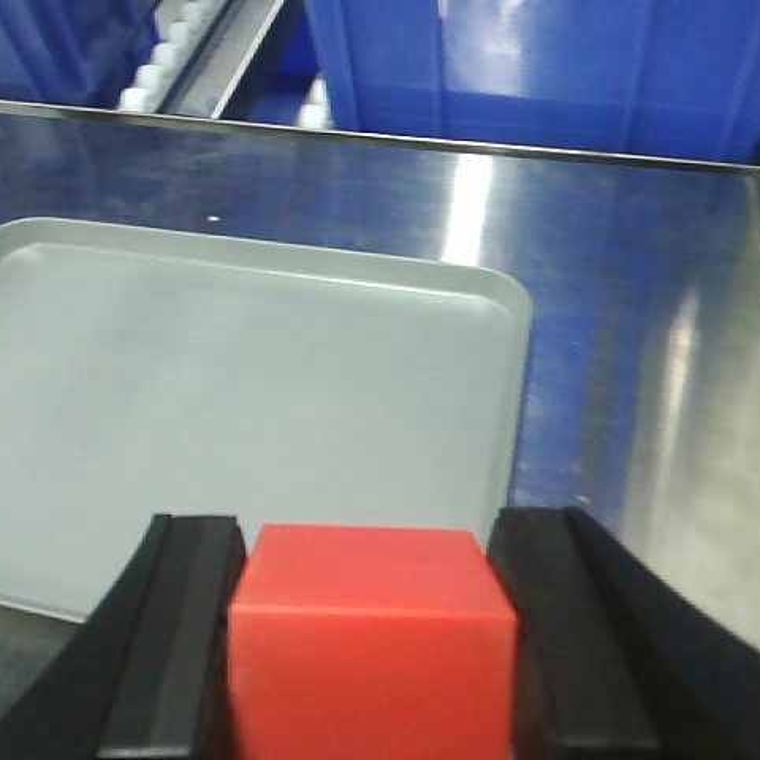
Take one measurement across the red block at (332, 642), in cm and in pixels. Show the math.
Actual size ≈ 3.1 cm
Edges: (230, 642), (515, 642)
Size in the image = 515 - 230 = 285 px
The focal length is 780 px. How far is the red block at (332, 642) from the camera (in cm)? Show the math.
Depth = focal length * actual size / size in the image = 780 * 3.1 / 285 = 8.5 cm
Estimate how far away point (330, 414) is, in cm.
36.9
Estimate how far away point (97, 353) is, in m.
0.42
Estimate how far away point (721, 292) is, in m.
0.43
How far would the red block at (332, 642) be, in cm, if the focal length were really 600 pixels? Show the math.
Depth = focal length * actual size / size in the image = 600 * 3.1 / 285 = 6.5 cm
